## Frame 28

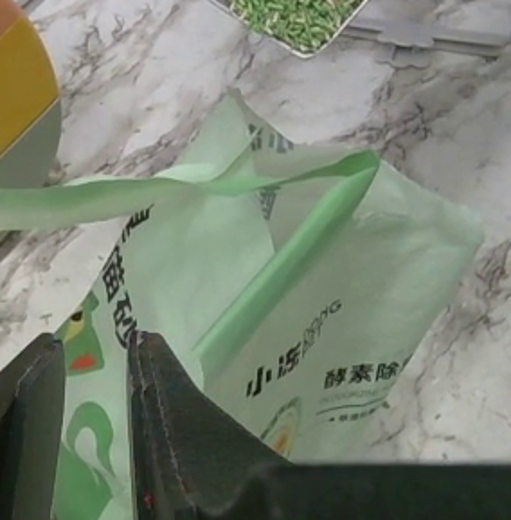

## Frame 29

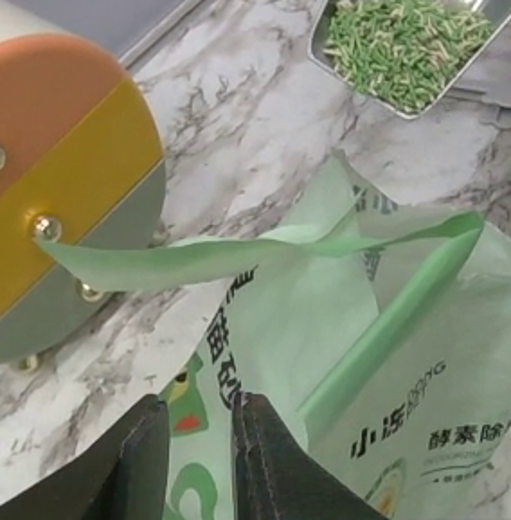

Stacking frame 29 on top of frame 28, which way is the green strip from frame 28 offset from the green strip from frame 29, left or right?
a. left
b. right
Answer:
a
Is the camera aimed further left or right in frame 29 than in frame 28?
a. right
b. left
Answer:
b
